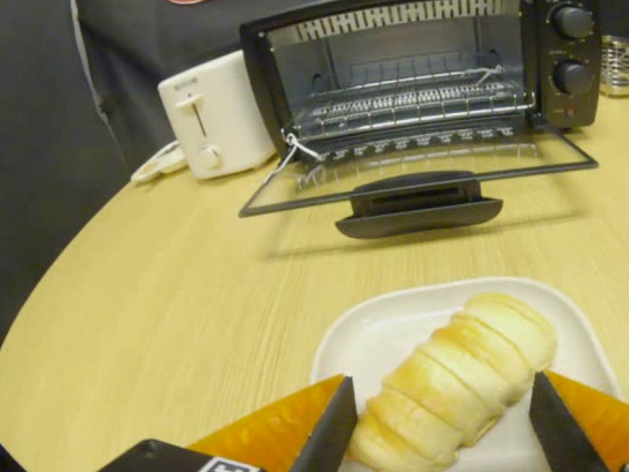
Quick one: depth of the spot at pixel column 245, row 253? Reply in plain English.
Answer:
The spot at pixel column 245, row 253 sits 29.7 centimeters from the camera.
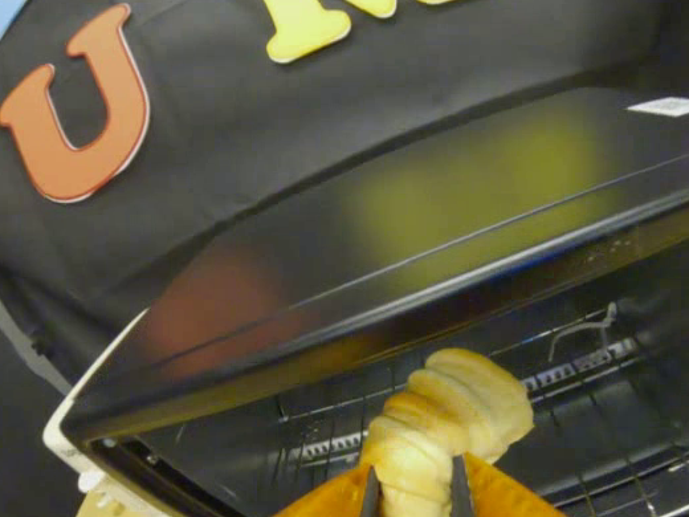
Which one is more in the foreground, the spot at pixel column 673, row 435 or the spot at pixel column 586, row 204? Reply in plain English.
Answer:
The spot at pixel column 673, row 435 and the spot at pixel column 586, row 204 differ in depth, and the closer of them is the spot at pixel column 586, row 204.
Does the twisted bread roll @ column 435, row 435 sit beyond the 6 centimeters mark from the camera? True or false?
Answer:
true
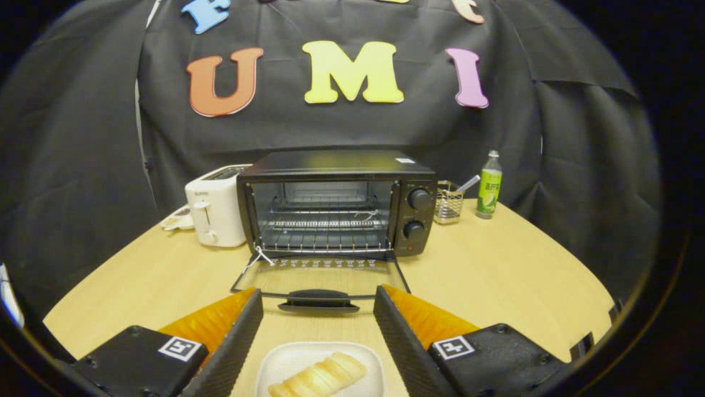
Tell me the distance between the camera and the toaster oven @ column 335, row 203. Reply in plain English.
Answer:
Along the camera's viewing axis, the toaster oven @ column 335, row 203 is 56.3 centimeters out.
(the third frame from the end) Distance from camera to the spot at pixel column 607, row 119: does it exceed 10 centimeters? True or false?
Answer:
true
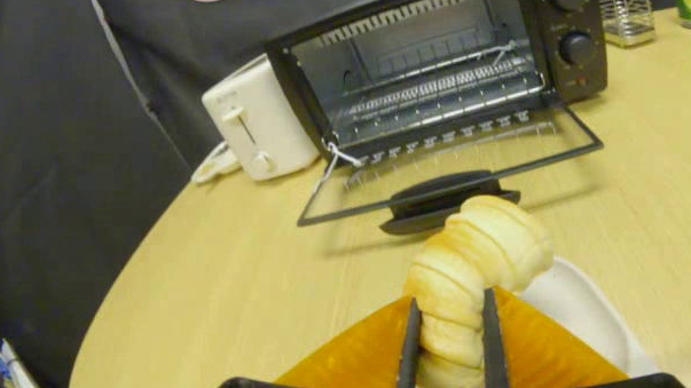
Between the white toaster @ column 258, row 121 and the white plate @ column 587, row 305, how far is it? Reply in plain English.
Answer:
The segment joining the white plate @ column 587, row 305 and the white toaster @ column 258, row 121 has a length of 41.0 centimeters.
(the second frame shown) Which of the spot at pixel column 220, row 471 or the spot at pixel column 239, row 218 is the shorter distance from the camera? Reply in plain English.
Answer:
Of the spot at pixel column 220, row 471 and the spot at pixel column 239, row 218, the shallower in depth is the spot at pixel column 220, row 471.
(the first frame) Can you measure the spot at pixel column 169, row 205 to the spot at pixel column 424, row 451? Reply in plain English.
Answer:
The direct distance between the spot at pixel column 169, row 205 and the spot at pixel column 424, row 451 works out to 42.2 centimeters.
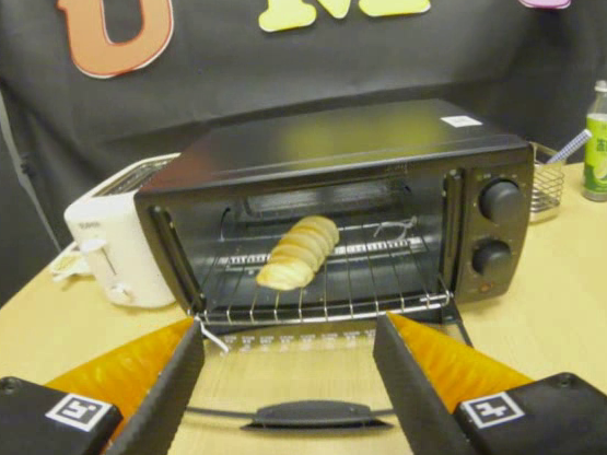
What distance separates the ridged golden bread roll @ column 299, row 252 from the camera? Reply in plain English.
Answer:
Relative to the camera, the ridged golden bread roll @ column 299, row 252 sits at a depth of 30.4 centimeters.
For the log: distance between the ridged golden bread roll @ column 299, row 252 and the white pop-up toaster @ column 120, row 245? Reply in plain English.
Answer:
The actual distance between the ridged golden bread roll @ column 299, row 252 and the white pop-up toaster @ column 120, row 245 is close to 19.3 centimeters.
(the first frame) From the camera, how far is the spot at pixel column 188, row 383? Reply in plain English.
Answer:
From the lens, the spot at pixel column 188, row 383 is about 20.5 centimeters away.
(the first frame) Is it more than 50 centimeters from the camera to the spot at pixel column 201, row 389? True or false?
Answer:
false
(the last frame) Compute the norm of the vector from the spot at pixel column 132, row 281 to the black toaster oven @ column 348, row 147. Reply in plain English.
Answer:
The spot at pixel column 132, row 281 and the black toaster oven @ column 348, row 147 sit about 28.8 centimeters from each other.
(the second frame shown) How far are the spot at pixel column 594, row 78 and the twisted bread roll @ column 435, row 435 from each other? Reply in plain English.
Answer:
The estimated distance from the twisted bread roll @ column 435, row 435 to the spot at pixel column 594, row 78 is 51.9 centimeters.
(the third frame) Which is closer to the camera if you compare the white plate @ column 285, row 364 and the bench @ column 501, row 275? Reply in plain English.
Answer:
Looking at the white plate @ column 285, row 364 and the bench @ column 501, row 275, what sits nearer the lens is the white plate.
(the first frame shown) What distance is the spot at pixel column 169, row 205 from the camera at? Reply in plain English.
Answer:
Seen from the camera, the spot at pixel column 169, row 205 lies at a depth of 44.4 centimeters.
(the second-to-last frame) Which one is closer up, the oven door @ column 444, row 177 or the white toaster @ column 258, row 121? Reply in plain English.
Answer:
In the comparison between the oven door @ column 444, row 177 and the white toaster @ column 258, row 121, the closer to the camera is the oven door.
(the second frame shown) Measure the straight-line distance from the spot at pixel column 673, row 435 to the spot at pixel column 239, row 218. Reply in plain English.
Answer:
In the real scene, the spot at pixel column 673, row 435 and the spot at pixel column 239, row 218 are separated by 51.0 centimeters, point to point.
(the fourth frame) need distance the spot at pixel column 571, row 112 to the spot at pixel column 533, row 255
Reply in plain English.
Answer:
The spot at pixel column 571, row 112 and the spot at pixel column 533, row 255 are 20.5 centimeters apart.
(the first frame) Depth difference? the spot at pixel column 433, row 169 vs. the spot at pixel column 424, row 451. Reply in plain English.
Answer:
Seen from the camera, the spot at pixel column 433, row 169 lies further off than the spot at pixel column 424, row 451 by about 19.9 centimeters.
